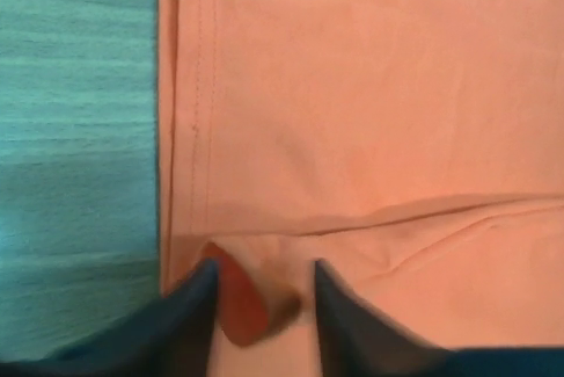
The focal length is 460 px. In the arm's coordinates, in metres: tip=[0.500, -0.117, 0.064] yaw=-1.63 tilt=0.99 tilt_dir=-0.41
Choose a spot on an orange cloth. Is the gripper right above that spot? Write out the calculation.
Orange cloth: at (409, 106)
Spot straight below the gripper: (251, 265)
Gap right in the image ~ 0.102 m
Gap up in the image ~ 0.074 m
Image right, in the arm's axes = (cos(yaw), sin(yaw)) = (cos(-1.63), sin(-1.63)) = (-0.059, -0.998)
Image up, in the arm's axes = (-sin(yaw), cos(yaw)) = (0.998, -0.059)
Move = gap right * image right + gap up * image up = 0.102 * (-0.059, -0.998) + 0.074 * (0.998, -0.059) = (0.068, -0.106) m
New position = tip + move = (0.500, -0.117) + (0.068, -0.106) = (0.568, -0.223) m
Length of the move = sqrt(0.068**2 + (-0.106)**2) = 0.126 m
Lined up (within 0.02 m)? 0.126 >= 0.02, so no
